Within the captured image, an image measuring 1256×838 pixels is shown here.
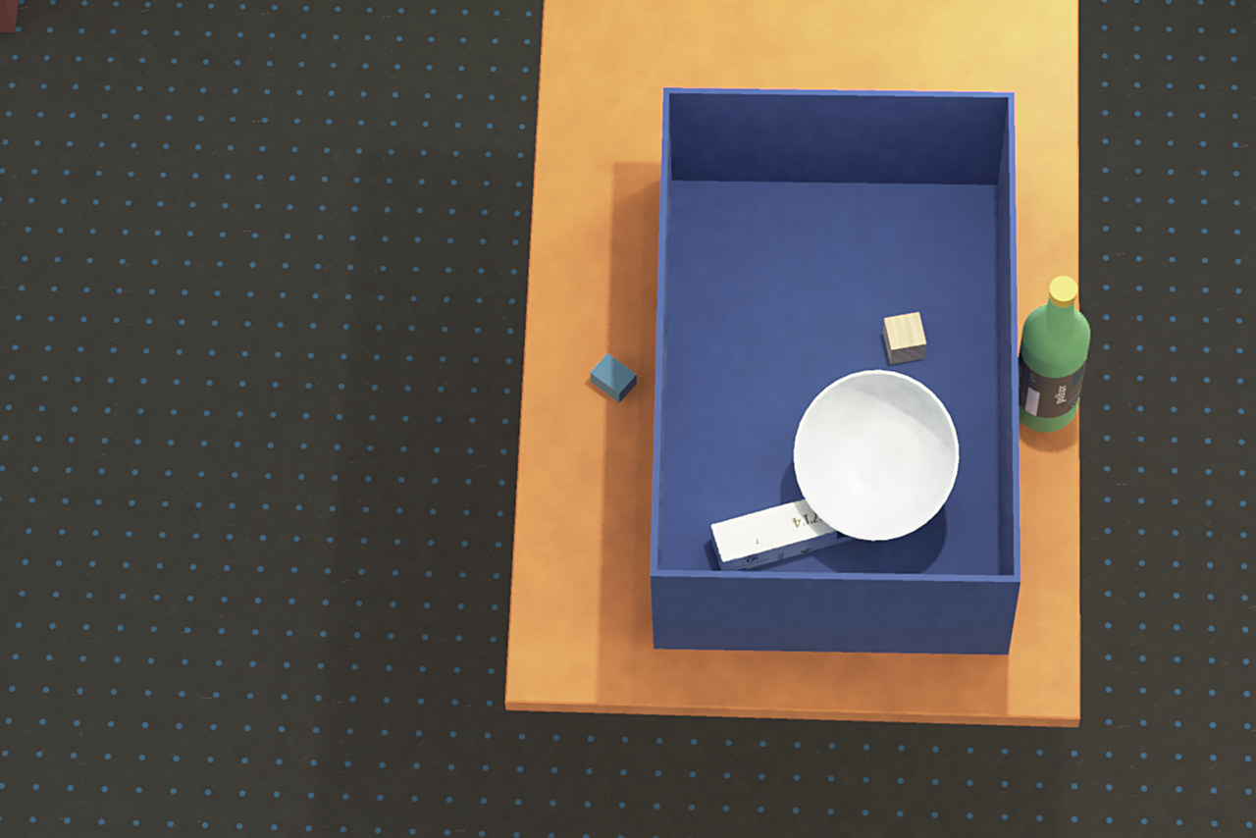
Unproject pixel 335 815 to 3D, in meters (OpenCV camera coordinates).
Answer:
(-0.391, 0.529, 5.683)

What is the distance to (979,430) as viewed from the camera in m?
4.907

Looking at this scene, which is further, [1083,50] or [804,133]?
[1083,50]

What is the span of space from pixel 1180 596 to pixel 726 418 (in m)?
1.101

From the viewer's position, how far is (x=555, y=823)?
5.672 meters

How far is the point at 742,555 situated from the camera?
4806 millimetres

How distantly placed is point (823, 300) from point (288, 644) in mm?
1150

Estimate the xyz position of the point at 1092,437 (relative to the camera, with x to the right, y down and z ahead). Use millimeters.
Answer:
(642, 25, 5884)

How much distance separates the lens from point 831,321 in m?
4.968

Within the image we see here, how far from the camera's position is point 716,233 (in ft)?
16.463

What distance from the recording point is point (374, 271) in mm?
6013

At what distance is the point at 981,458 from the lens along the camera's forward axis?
16.051ft

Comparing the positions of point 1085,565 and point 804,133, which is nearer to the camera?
point 804,133

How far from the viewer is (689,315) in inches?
195.86

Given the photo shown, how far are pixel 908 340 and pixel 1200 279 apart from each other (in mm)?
1176

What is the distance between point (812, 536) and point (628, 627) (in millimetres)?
233

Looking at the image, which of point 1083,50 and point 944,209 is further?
point 1083,50

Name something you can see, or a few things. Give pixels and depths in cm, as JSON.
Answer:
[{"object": "bottle", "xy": [1052, 359], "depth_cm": 473.4}, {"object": "block", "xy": [904, 338], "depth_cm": 491.2}]
